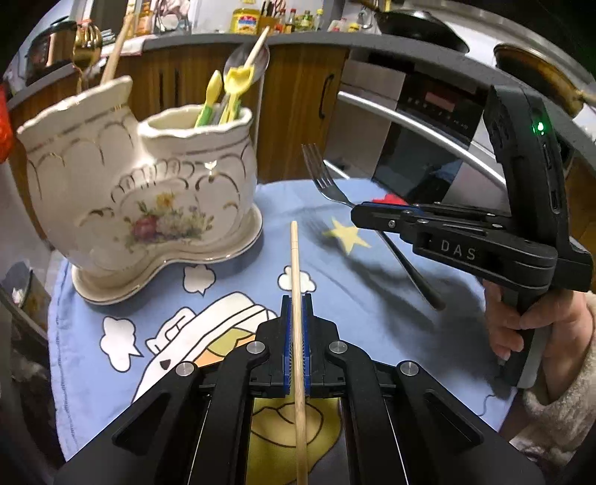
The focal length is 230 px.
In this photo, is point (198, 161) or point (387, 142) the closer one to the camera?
point (198, 161)

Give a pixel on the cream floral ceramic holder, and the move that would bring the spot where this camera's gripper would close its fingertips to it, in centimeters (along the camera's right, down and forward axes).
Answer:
(148,197), offset (-8.8, -6.4, -1.7)

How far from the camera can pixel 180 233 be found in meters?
0.145

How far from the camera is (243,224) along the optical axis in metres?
0.188

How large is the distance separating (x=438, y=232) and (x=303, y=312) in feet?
0.257

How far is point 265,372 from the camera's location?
0.069 m

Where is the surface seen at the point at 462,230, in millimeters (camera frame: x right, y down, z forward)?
(82, -8, 94)

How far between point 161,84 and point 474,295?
105.9cm

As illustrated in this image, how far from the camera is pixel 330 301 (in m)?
0.186

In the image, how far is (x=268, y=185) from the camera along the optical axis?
0.935 ft

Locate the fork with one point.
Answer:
[324,179]

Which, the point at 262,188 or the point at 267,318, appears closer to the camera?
the point at 267,318

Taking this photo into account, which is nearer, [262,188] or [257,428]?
[257,428]

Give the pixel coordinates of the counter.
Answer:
(298, 38)

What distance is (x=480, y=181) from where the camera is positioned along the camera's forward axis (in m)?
0.329

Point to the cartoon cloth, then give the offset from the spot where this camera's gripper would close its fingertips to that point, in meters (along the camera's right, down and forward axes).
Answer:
(231, 309), offset (-0.051, 0.013, 0.035)

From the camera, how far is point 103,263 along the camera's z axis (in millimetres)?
109

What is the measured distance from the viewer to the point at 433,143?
15.35 inches

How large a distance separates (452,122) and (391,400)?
493 mm

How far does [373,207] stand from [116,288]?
20.3cm

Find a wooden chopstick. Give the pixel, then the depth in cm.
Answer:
[295,261], 14.7 cm

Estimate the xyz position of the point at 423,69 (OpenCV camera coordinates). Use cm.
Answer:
(27.5, -38.9, 33.6)
